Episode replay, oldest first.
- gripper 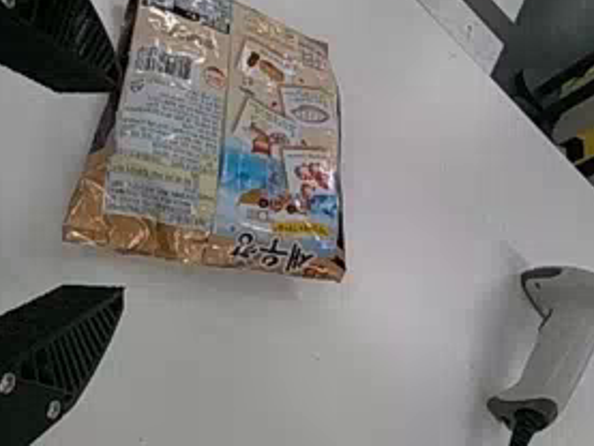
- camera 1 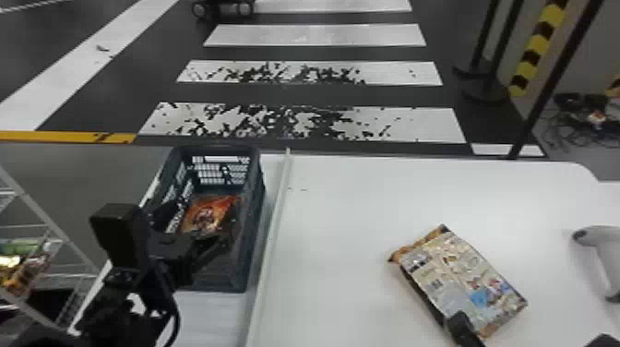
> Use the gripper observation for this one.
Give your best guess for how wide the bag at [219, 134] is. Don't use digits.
Fifteen centimetres
